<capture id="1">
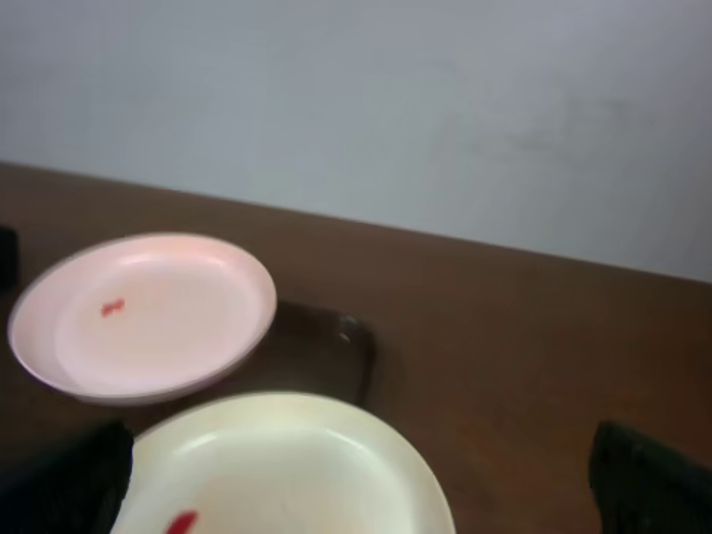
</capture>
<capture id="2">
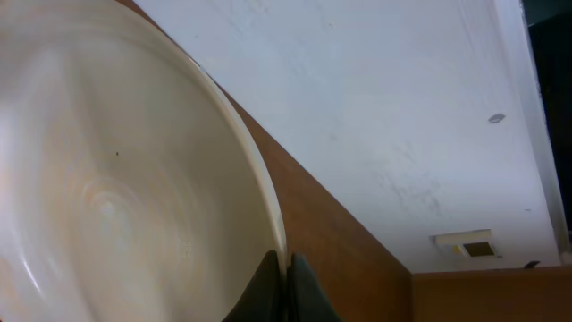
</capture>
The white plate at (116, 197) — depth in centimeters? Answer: 11.5
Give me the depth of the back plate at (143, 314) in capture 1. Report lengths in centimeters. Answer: 38.9
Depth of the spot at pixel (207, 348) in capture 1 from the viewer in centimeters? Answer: 36.6
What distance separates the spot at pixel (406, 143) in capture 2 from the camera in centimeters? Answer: 51.6
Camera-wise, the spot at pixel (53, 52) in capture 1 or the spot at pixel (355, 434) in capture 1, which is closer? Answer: spot at pixel (355, 434) in capture 1
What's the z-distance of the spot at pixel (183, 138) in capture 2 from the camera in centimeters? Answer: 10.2
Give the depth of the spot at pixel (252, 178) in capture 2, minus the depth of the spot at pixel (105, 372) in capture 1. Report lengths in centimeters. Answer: -23.7
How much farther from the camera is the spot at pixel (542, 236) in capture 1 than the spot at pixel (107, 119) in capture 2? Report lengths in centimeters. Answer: 50.8
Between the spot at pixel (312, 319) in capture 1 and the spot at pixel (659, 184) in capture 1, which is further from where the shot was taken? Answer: spot at pixel (659, 184) in capture 1
